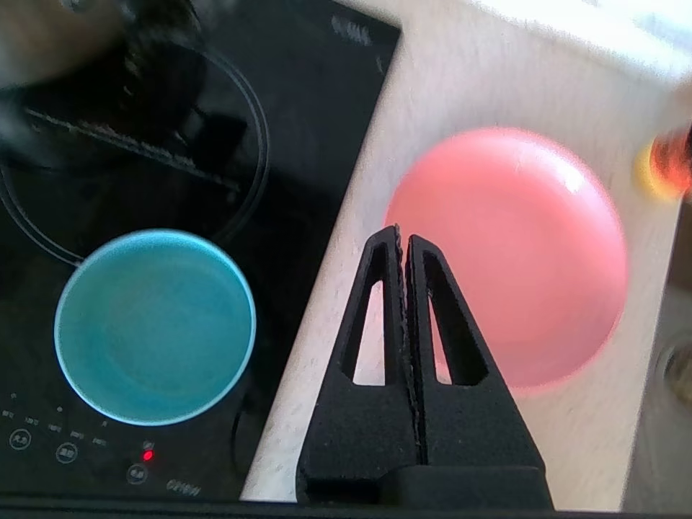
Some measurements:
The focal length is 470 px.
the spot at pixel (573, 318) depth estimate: 36.6 cm.
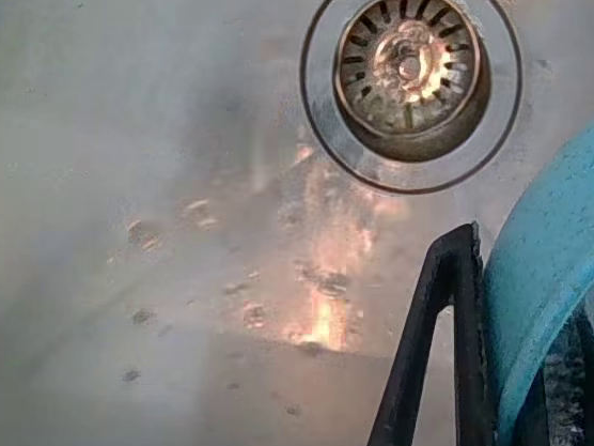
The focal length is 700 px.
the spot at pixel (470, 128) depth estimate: 36.1 cm.
